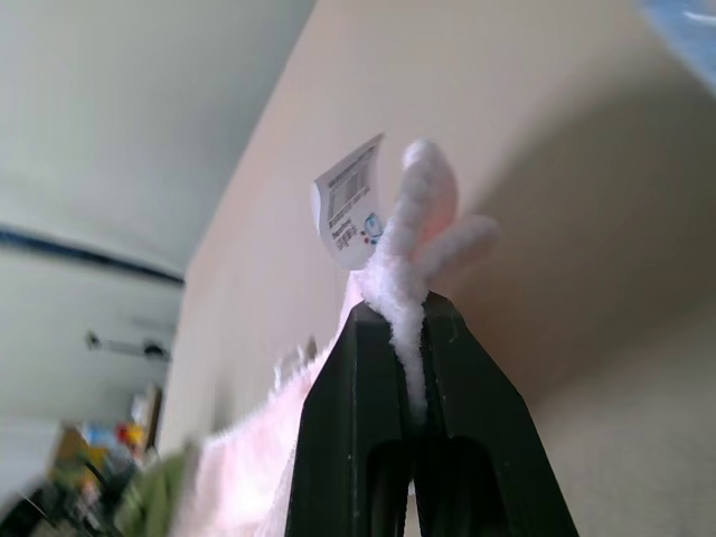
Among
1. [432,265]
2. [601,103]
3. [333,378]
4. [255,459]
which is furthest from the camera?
[255,459]

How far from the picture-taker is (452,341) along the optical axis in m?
0.07

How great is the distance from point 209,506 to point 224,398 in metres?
0.11

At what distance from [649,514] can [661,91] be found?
11.4 cm

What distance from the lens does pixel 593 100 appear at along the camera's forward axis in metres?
0.15

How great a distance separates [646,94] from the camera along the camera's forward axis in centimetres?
13.2

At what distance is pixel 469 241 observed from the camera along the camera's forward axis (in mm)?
104

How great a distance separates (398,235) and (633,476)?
84 mm

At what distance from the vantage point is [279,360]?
0.35m

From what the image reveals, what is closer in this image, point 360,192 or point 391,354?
point 391,354

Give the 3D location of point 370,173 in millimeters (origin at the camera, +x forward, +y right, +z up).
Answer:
(113, 4, 23)

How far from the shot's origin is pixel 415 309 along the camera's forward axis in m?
0.07

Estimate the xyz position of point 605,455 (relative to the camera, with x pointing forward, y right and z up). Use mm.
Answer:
(114, 65, -50)

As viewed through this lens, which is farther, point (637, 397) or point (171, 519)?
point (171, 519)

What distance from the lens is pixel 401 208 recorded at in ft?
0.34

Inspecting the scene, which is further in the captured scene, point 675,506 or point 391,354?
point 675,506

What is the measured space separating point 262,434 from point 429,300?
0.26 m

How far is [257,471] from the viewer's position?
1.016ft

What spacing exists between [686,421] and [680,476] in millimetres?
12

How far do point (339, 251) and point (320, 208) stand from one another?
0.01 meters

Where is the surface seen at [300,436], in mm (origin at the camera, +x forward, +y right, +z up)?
(60, -8, -23)

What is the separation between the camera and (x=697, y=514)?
0.316 feet

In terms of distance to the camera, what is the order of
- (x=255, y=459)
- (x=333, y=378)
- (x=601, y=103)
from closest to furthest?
(x=333, y=378), (x=601, y=103), (x=255, y=459)
